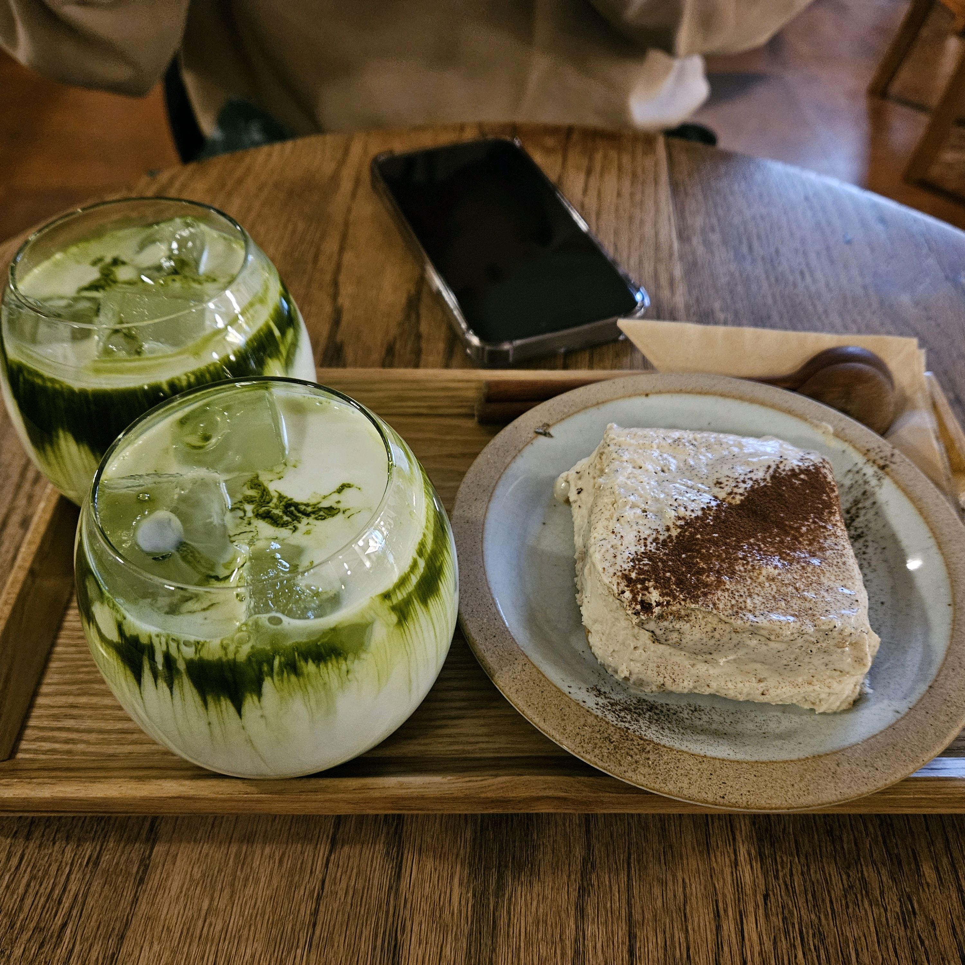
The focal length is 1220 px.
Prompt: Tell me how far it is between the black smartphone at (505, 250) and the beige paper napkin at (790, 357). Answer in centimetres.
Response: Roughly 12.9cm

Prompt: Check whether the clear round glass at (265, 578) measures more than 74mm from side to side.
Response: Yes

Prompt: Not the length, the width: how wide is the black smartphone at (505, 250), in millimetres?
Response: Roughly 67mm

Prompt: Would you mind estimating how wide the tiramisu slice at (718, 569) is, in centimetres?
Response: Roughly 8.3cm

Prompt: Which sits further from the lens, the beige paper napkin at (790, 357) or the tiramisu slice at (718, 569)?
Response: The beige paper napkin

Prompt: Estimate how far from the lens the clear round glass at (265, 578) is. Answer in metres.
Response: Roughly 0.286m

